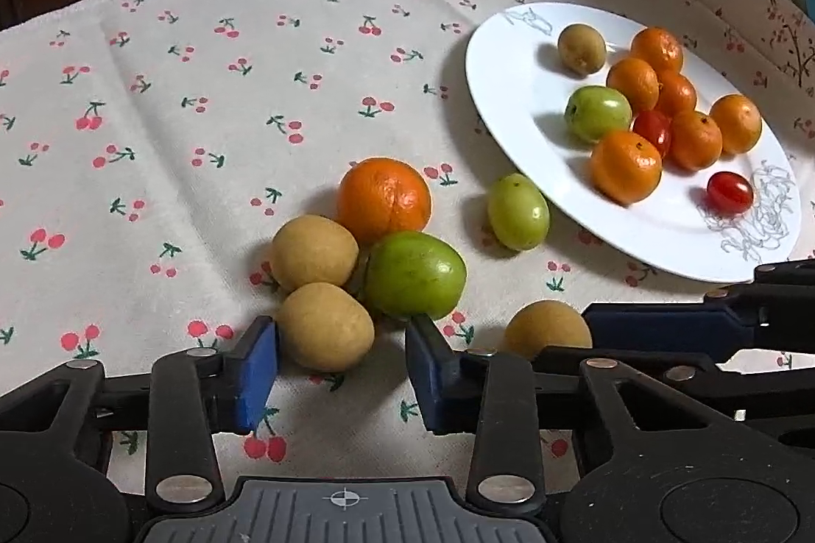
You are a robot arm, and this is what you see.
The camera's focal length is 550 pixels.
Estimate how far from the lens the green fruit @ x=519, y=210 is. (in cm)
about 19.6 centimetres

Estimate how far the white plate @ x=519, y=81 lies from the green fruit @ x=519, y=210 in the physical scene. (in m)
about 0.098 metres

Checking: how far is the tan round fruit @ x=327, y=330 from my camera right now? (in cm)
about 15.2 centimetres

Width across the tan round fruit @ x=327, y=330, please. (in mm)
about 28 millimetres

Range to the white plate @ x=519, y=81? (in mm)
about 267 millimetres

